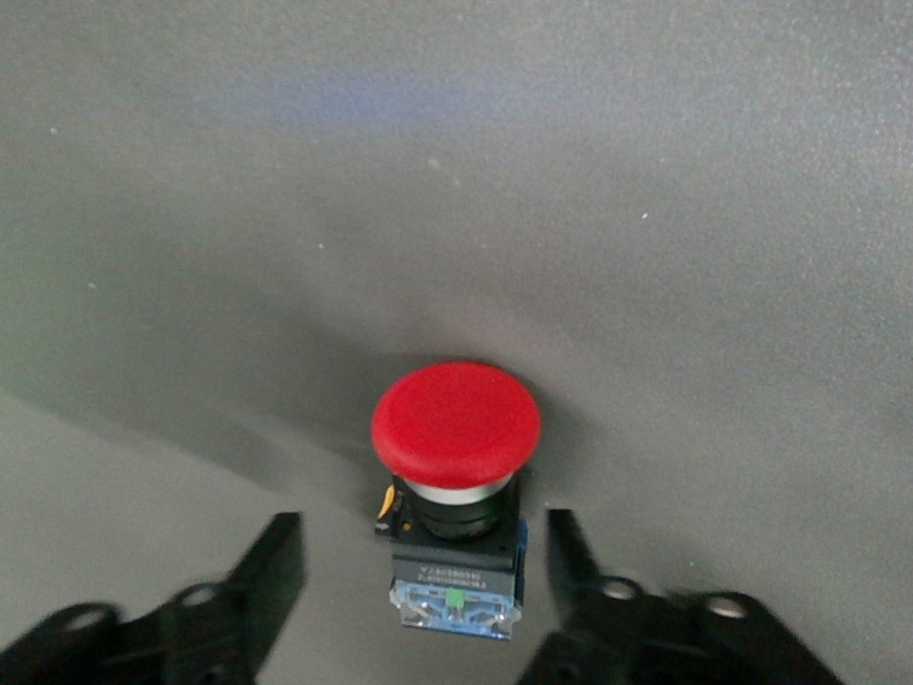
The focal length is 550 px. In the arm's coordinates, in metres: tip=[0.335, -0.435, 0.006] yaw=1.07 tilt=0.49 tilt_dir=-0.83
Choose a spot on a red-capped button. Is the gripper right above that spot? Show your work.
Red-capped button: pixel (454, 427)
Spot straight below the gripper: (426, 557)
Error right in the picture ≈ 0.011 m
Error up in the picture ≈ 0.059 m
Picture right, in the arm's axes = (cos(yaw), sin(yaw)) = (cos(1.07), sin(1.07)) = (0.480, 0.877)
Picture up, in the arm's axes = (-sin(yaw), cos(yaw)) = (-0.877, 0.480)
Move = error right · picture right + error up · picture up = 0.011 · (0.480, 0.877) + 0.059 · (-0.877, 0.480) = (-0.046, 0.038) m
Target = tip + move = (0.335, -0.435) + (-0.046, 0.038) = (0.289, -0.397) m
Length of the move = √((-0.046)² + 0.038²) = 0.060 m
Lined up (within 0.02 m)? 0.060 ≥ 0.02, so no
